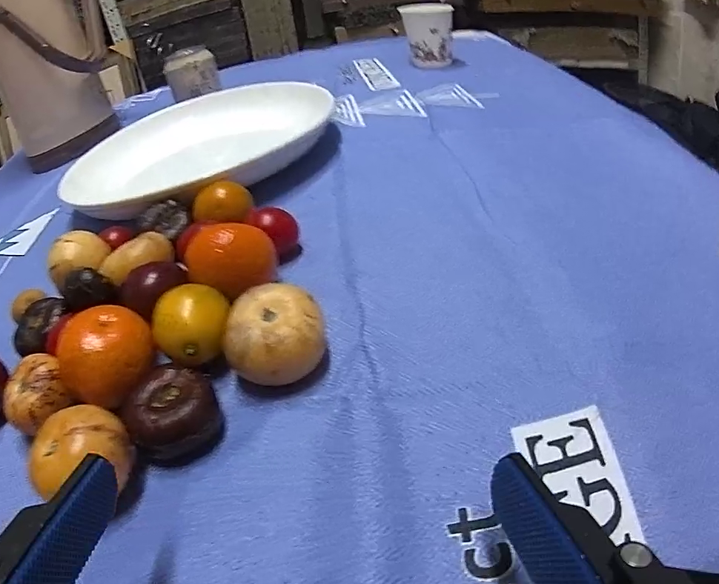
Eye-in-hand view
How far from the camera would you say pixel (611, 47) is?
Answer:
127.3 centimetres.
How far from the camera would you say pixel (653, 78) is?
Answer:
139.2 centimetres.
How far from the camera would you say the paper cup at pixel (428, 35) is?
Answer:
52.3 centimetres.
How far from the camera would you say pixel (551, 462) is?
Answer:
14.1 centimetres.
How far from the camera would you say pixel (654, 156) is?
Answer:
30.7 centimetres.
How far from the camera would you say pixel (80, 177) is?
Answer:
36.6 centimetres.
